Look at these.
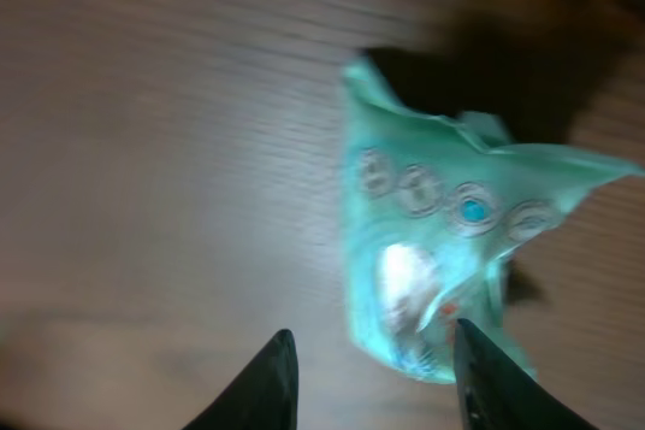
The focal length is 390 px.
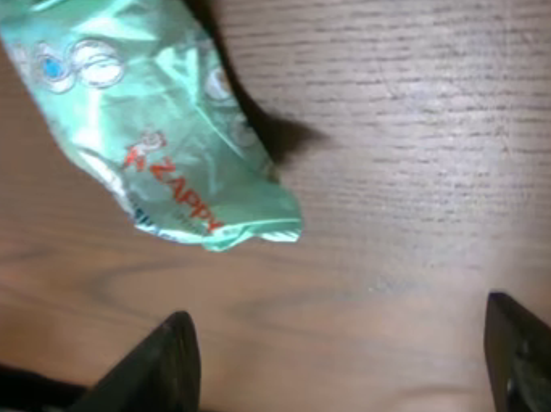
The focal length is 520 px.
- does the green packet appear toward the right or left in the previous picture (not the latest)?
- Right.
